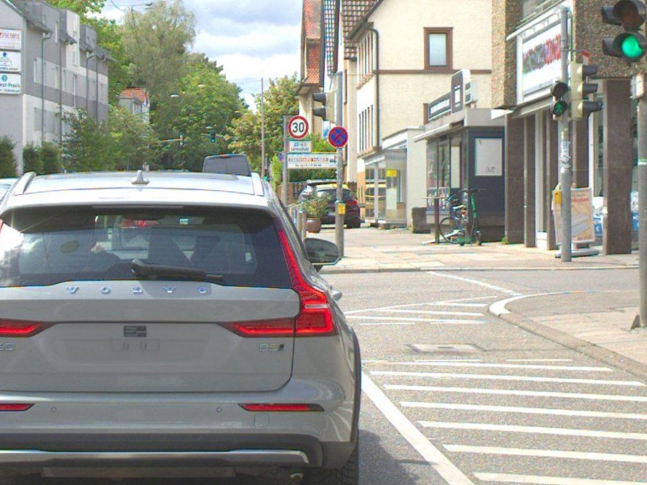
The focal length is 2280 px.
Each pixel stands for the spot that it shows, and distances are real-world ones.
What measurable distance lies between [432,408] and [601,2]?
924 inches

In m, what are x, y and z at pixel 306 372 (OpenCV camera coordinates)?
(-0.07, 0.50, 8.73)

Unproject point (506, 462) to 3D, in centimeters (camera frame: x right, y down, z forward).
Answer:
(94, 112, 1182)

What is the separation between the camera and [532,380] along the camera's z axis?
16228mm

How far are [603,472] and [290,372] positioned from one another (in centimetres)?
332

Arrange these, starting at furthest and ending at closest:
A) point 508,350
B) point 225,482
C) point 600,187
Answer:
1. point 600,187
2. point 508,350
3. point 225,482

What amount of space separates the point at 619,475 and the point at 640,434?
1682 millimetres

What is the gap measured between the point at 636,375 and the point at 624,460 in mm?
4717

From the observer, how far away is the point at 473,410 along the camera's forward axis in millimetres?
14419

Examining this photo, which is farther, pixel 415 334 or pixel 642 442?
pixel 415 334

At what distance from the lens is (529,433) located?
1306 centimetres

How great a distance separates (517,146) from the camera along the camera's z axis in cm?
5406

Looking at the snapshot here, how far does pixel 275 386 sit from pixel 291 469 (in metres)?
0.32

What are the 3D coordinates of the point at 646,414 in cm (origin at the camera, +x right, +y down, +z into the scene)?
(200, 106, 1429)

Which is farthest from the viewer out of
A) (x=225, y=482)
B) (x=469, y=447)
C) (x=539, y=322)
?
(x=539, y=322)

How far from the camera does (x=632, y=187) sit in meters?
37.8

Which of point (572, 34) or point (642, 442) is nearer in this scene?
point (642, 442)

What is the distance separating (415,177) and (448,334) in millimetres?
55595

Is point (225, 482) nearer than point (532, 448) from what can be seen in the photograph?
Yes

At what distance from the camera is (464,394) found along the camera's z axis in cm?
1529

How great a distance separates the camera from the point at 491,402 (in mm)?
14776

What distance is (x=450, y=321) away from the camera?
2254 cm

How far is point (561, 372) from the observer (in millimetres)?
16846
